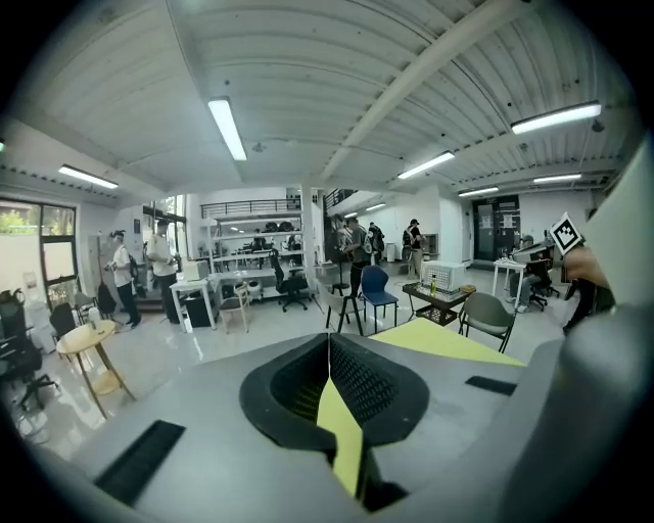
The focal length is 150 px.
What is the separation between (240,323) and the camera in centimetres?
270.1

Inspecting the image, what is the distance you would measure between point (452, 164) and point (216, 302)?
690.4 centimetres

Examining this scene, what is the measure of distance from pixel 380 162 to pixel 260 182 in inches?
131.27

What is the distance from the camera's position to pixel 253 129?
2.073m

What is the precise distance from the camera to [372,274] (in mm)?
2656

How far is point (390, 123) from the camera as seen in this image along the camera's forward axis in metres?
2.101

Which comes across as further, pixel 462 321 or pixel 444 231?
pixel 444 231

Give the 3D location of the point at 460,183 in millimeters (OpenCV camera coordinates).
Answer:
(4919, -2797, 4424)

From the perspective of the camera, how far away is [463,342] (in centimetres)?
57.1

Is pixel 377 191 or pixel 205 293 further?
pixel 377 191

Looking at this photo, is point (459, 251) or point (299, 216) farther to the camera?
point (459, 251)

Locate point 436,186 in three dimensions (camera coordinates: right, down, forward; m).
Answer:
(3.940, -2.612, 4.675)

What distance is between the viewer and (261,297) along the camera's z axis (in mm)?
3606

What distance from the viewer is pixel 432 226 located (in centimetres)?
514.4

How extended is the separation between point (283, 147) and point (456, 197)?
21.750 feet

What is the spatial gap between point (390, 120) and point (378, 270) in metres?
2.657

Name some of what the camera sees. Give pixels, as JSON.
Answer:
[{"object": "yellow-green tablecloth", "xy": [341, 435]}]

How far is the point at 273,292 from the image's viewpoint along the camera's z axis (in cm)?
391.4
